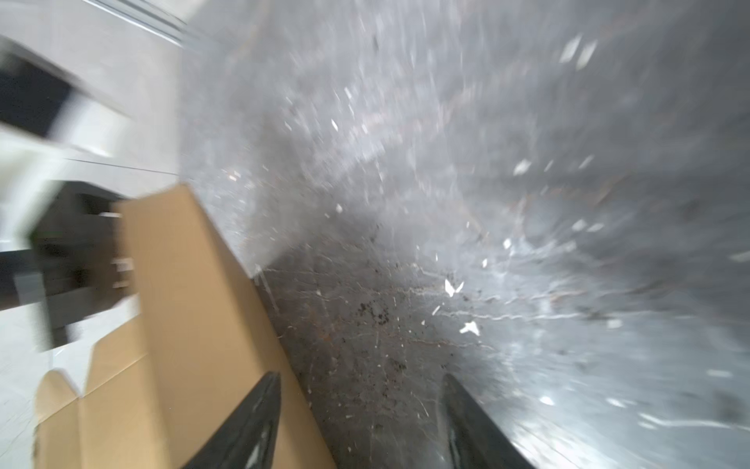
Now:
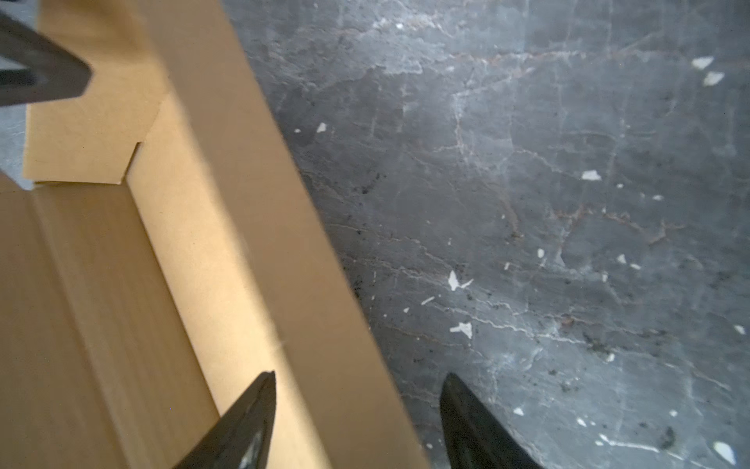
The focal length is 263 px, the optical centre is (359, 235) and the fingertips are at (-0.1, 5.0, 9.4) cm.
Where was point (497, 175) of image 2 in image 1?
[452, 195]
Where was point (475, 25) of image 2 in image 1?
[406, 107]
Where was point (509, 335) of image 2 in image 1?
[509, 324]
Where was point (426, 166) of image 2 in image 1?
[405, 208]
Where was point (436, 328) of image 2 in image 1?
[449, 333]
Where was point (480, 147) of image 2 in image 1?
[434, 180]
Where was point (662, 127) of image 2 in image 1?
[562, 110]
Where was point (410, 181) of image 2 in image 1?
[398, 222]
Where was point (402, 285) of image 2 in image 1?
[414, 303]
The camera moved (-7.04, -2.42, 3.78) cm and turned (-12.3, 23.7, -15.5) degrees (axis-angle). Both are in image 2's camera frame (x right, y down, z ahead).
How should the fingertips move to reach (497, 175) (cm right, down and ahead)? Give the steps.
Match in image 1: (452, 195)
Lens distortion: small
With the camera's turn undone = (452, 195) rotated by (12.3, -23.7, 15.5) degrees = (357, 151)
Shift in x = 357 − 497 = -140 px
Pixels from centre = 357 − 359 = -2 px
Depth = (focal length × move right − pixels from centre × move ahead) ÷ shift = (263 × (-7.04) − (-2) × 3.78) ÷ (-140) = (-1851.52 − (-7.56)) ÷ (-140) = -1843.96 ÷ (-140) = 13.2 cm
Right of the camera ≈ 7.0 cm
Down from the camera ≈ -2.8 cm
Offset = (right, down, depth) − fingertips = (7.0, -2.8, 13.2) − (-0.1, 5.0, 9.4) = (7.1, -7.8, 3.8) cm
Is that point where the fingertips would close? no
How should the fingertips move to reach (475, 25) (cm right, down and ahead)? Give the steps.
Match in image 1: (406, 107)
Lens distortion: small
With the camera's turn undone = (406, 107) rotated by (12.3, -23.7, 15.5) degrees = (341, 36)
Shift in x = 341 − 475 = -134 px
Pixels from centre = 341 − 359 = -18 px
Depth = (focal length × move right − pixels from centre × move ahead) ÷ shift = (263 × (-7.04) − (-18) × 3.78) ÷ (-134) = (-1851.52 − (-68.04)) ÷ (-134) = -1783.48 ÷ (-134) = 13.3 cm
Right of the camera ≈ 5.9 cm
Down from the camera ≈ -10.0 cm
Offset = (right, down, depth) − fingertips = (5.9, -10.0, 13.3) − (-0.1, 5.0, 9.4) = (6.0, -15.0, 3.9) cm
Is that point where the fingertips would close? no
